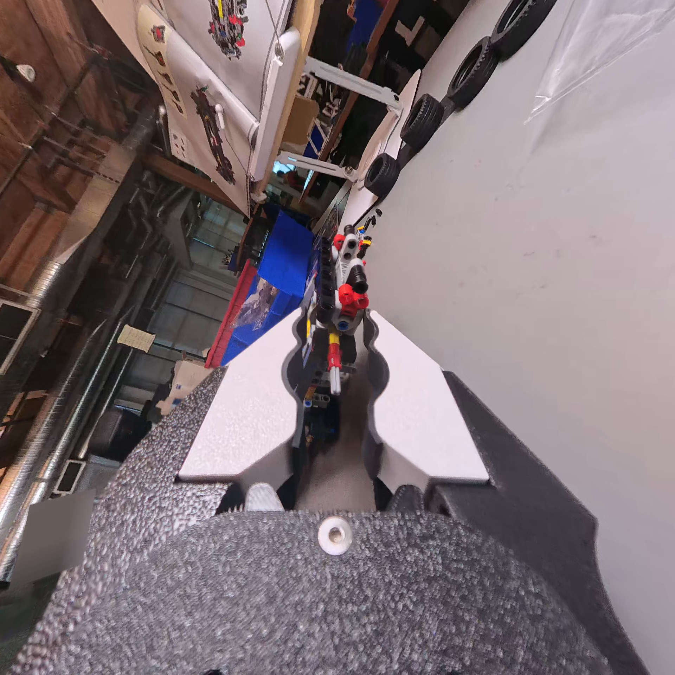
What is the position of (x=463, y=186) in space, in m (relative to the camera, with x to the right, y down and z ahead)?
(0.091, -0.109, 0.204)

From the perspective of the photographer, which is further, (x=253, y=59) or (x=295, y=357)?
(x=253, y=59)

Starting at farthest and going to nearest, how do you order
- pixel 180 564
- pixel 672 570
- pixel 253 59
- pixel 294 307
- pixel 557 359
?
pixel 294 307, pixel 253 59, pixel 557 359, pixel 672 570, pixel 180 564

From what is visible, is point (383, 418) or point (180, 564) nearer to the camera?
point (180, 564)

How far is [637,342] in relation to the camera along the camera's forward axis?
0.088 metres

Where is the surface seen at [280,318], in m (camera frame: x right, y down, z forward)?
(-0.125, -0.041, 0.618)

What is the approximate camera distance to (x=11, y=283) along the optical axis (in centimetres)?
330.4

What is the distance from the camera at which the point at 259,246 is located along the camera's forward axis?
13.641 ft

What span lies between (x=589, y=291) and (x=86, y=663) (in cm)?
15.5

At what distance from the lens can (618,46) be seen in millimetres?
114

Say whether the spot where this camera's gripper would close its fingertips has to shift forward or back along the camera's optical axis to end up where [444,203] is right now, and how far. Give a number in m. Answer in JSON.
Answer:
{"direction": "forward", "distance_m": 0.066}

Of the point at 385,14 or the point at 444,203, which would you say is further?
the point at 385,14

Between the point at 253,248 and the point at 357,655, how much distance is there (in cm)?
432.7

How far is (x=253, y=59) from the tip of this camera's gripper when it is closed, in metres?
0.348

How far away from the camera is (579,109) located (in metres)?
0.137

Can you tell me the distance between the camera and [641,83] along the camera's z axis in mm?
114

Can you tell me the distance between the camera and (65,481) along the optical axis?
4881 millimetres

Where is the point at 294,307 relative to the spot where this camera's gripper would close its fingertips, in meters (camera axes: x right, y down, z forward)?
(-0.093, -0.051, 0.453)

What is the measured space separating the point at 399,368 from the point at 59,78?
523.7 centimetres

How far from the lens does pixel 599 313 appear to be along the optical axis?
0.099 metres

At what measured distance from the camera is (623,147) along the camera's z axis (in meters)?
0.112

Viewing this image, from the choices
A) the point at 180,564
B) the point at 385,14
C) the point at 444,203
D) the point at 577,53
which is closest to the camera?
the point at 180,564

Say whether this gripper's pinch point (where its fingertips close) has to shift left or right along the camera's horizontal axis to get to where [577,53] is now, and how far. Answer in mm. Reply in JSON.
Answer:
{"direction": "right", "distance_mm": 110}

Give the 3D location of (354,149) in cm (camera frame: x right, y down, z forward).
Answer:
(13.6, -149.9, 226.0)

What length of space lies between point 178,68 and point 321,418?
48.7cm

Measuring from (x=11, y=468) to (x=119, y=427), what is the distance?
6.017 meters

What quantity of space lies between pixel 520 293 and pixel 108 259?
621.9 cm
